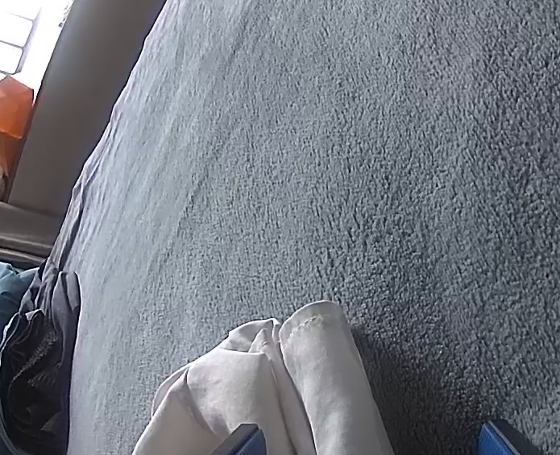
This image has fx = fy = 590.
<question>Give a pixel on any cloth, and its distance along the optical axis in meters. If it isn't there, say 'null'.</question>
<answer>(331, 451), 0.159 m</answer>
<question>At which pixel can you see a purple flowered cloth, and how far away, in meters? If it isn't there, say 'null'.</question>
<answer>null</answer>
